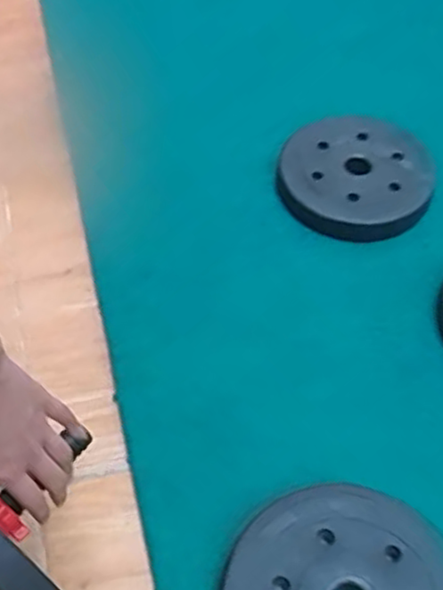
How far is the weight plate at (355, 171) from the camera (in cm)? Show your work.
Edges: (276, 178), (435, 179)
Actual span: about 18.2 cm
Span in pixels = sqrt((435 - 276)^2 + (179 - 178)^2) = 159 px
Focal length: about 700 px
Distance from the camera = focal length * actual span / span in pixels = 700 * 18.2 / 159 = 80.1 cm
